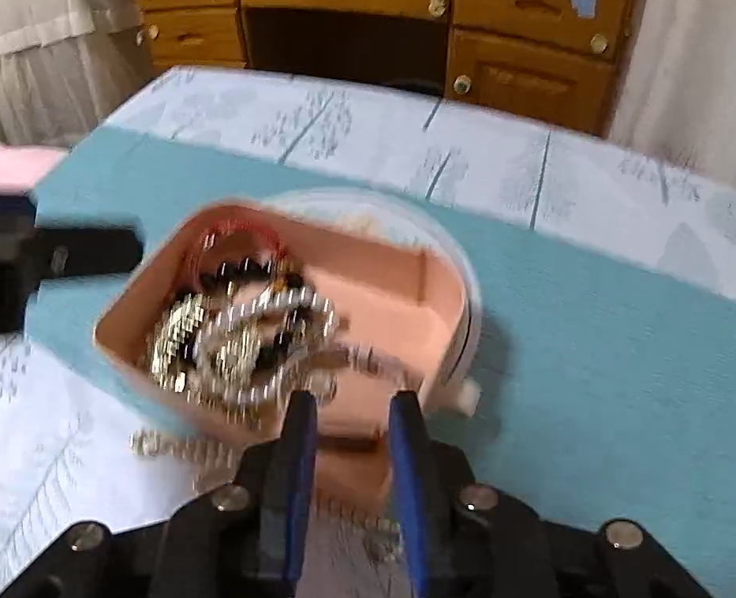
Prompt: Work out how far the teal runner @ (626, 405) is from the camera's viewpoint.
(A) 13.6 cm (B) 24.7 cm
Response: B

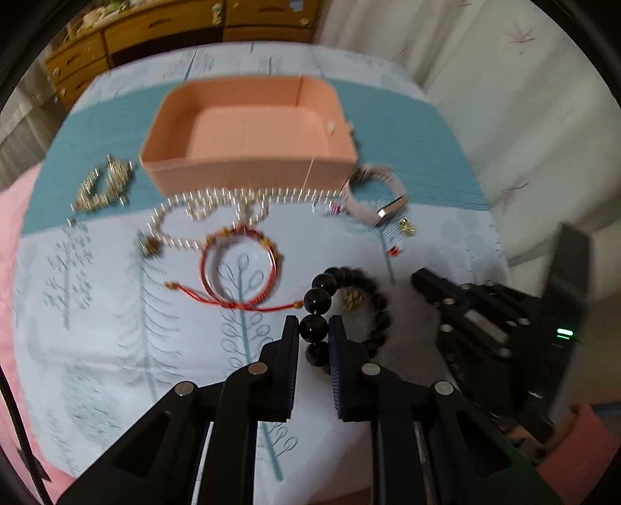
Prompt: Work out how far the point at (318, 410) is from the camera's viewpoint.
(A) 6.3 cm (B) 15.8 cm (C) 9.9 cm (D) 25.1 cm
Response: B

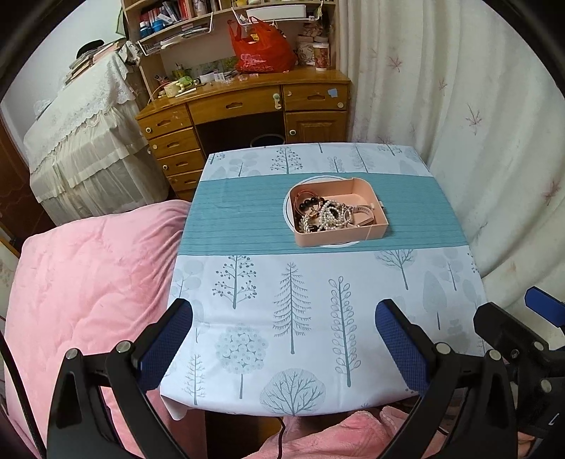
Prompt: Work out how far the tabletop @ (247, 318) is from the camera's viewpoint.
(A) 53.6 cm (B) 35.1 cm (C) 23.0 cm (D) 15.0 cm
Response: B

